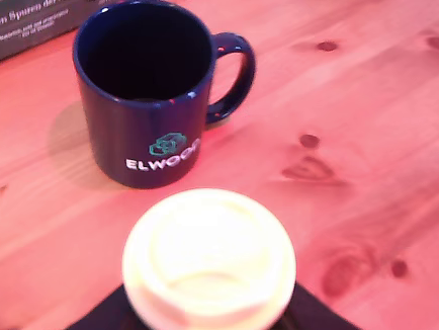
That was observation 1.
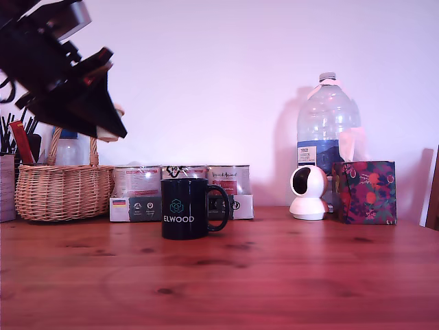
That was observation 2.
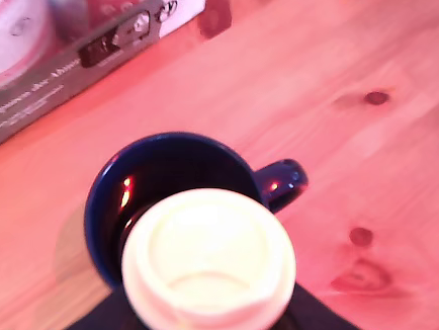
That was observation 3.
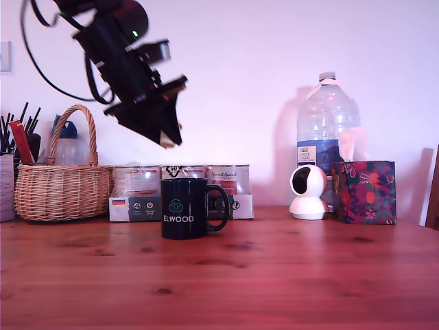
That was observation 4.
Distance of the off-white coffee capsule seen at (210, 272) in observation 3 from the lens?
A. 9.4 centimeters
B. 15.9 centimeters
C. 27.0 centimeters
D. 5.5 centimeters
A

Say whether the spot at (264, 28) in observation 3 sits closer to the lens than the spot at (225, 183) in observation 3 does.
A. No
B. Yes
A

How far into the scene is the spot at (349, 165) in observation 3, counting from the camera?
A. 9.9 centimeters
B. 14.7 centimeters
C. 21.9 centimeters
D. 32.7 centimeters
D

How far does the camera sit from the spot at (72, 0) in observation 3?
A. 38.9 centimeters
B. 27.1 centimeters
B

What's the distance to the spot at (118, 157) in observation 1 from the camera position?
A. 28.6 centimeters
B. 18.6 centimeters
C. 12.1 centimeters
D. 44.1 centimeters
A

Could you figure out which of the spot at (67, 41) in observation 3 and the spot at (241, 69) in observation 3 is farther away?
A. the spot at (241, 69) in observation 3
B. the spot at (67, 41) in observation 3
A

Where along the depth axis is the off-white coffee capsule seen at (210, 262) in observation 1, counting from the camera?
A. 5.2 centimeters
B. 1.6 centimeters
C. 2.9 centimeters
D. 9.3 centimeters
D

